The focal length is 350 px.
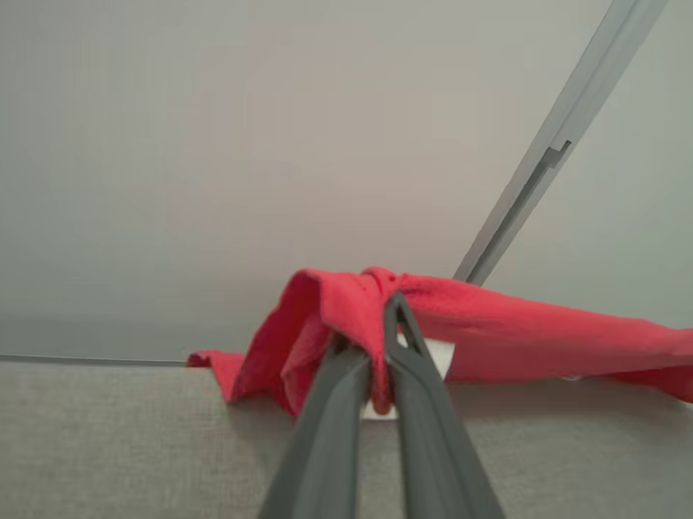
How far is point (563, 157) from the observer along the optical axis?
444 mm

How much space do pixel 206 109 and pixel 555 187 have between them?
44.3 cm

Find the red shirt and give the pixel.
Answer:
(537, 336)

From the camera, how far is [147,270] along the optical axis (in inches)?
16.56

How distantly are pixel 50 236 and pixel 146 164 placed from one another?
5.18 inches

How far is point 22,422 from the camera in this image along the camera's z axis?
125mm

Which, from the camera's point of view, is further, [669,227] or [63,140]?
[669,227]

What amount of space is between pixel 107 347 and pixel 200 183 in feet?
0.856

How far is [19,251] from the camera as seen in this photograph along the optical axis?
38.2 centimetres

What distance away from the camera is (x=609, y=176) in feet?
1.551

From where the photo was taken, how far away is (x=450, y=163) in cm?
41.4

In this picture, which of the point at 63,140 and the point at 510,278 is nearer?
the point at 63,140

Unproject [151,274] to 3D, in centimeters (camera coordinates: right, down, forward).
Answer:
(-22.4, 1.8, 42.5)

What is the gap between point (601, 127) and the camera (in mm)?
426

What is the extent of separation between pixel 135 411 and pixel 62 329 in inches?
15.39

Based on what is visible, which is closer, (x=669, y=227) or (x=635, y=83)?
(x=635, y=83)

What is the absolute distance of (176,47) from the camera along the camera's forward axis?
12.10 inches

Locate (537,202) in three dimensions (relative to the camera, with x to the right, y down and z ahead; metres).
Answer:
(0.274, -0.083, 0.481)
